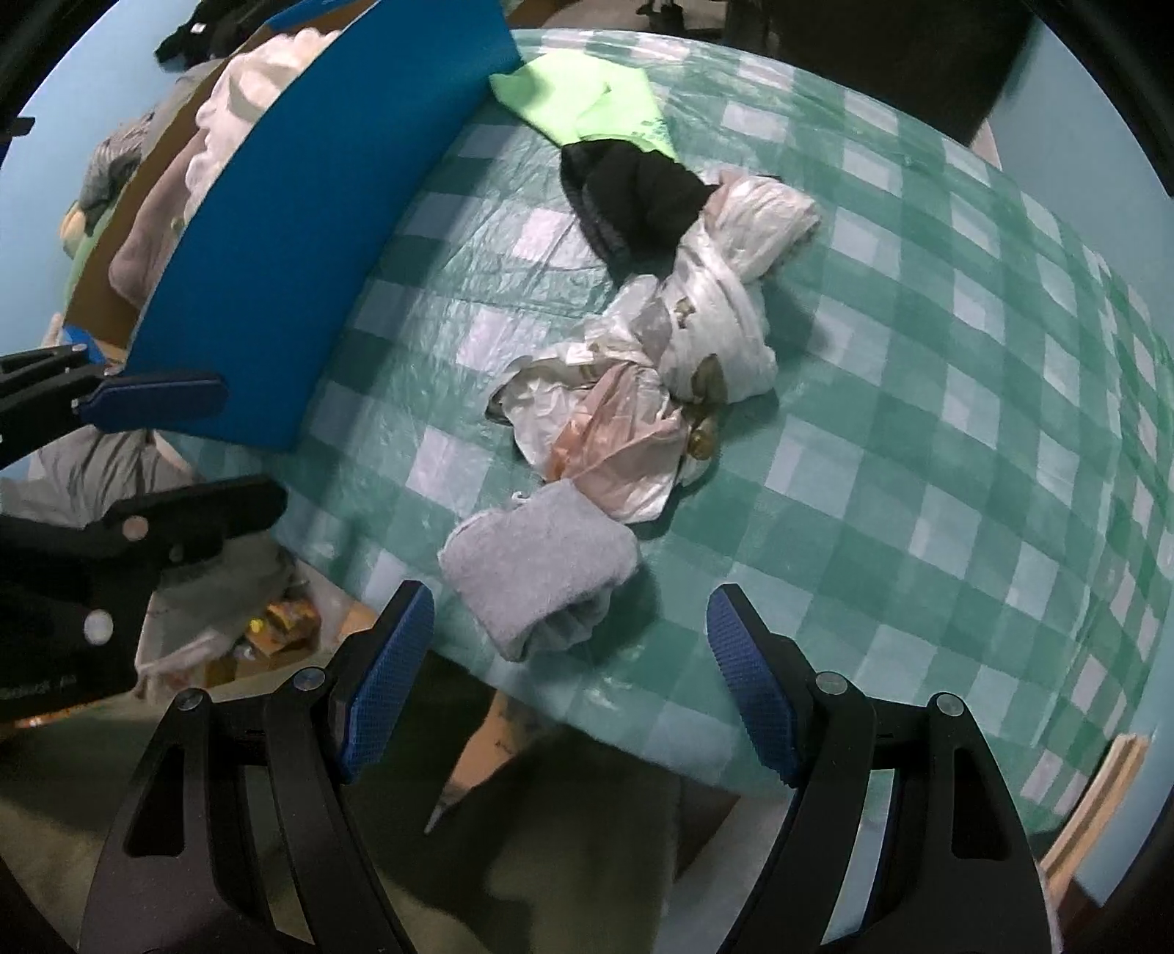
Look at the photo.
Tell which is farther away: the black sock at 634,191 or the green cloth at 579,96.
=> green cloth
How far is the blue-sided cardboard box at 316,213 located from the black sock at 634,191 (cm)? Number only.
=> 14.2
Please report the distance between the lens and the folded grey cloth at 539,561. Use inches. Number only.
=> 5.1
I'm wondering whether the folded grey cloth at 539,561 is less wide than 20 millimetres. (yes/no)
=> no
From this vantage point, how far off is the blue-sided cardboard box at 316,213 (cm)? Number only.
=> 15.9
